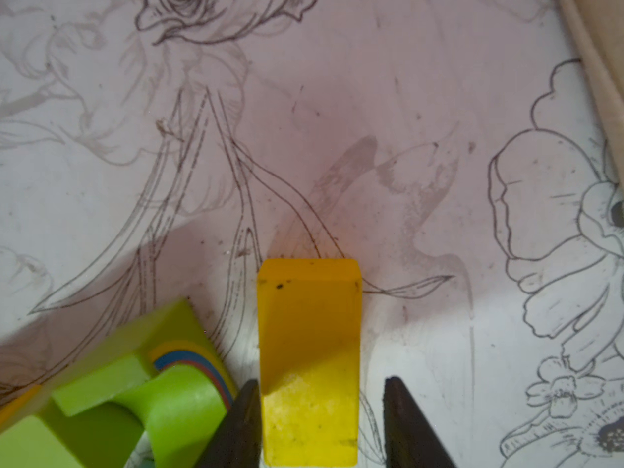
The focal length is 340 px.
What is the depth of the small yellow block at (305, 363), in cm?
9.5
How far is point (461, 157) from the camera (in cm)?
10.3
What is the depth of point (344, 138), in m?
0.102
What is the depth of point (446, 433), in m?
0.122
